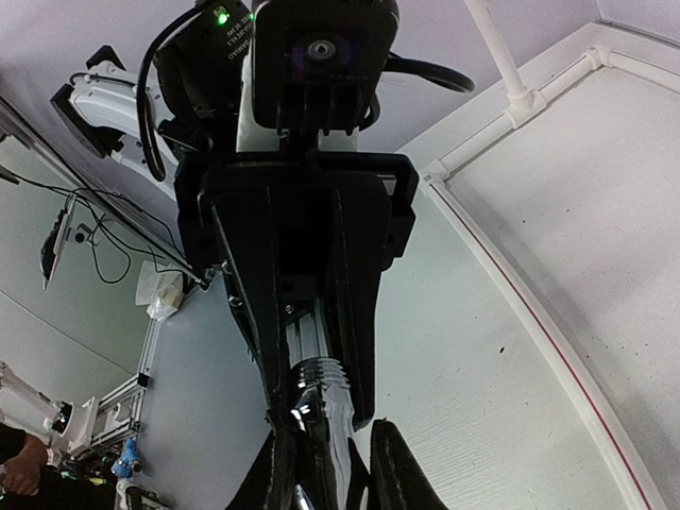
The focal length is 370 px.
Please report the distance between the lens and the point at (203,310). -> 758 millimeters
Depth reading at the point at (643,225)? -> 278 millimeters
Does the camera see the point at (223,439) from a shorter distance than the point at (131,359)? Return a boolean. -> True
Distance to the point at (540,271) exceeds distance to the point at (284,88) by how much? -> 242 millimeters
Estimate how far from the lens the point at (245,141) is. -> 144 millimeters
The point at (245,141) from the point at (131,359), distance? -> 1864 millimeters
